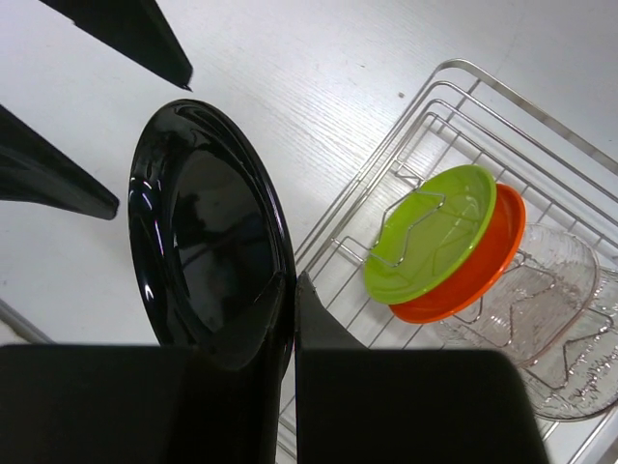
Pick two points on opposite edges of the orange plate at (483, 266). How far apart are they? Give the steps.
Real size ≈ 12.7 cm
Edges: (418, 323), (523, 202)
Apparent size = sqrt((523 - 418)^2 + (323 - 202)^2) = 160 px
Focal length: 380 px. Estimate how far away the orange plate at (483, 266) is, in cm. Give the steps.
Distance = focal length * real size / apparent size = 380 * 12.7 / 160 = 30.2 cm
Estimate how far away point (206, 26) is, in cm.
44.7
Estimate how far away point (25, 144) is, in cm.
11.7
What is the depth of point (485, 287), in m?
0.275
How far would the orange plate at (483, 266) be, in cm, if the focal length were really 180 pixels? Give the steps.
Distance = focal length * real size / apparent size = 180 * 12.7 / 160 = 14.3 cm
